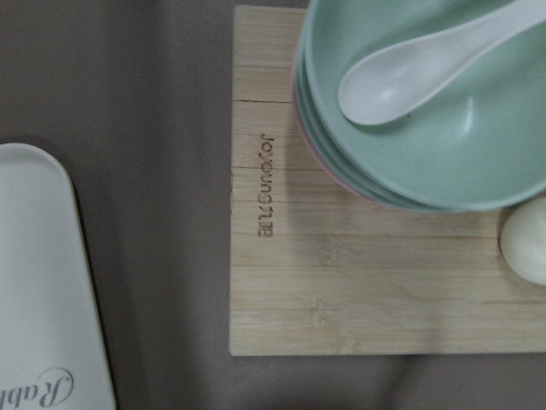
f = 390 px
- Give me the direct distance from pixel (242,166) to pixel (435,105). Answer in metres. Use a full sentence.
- The distance of pixel (242,166) from pixel (435,105) is about 0.125 m.
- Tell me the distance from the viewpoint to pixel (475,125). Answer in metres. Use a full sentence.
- The estimated depth of pixel (475,125) from the camera is 0.213 m.
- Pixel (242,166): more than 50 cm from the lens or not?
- no
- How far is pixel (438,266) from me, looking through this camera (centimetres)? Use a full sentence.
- The z-distance from the camera to pixel (438,266) is 28.3 cm.
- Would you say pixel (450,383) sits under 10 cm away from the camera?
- no
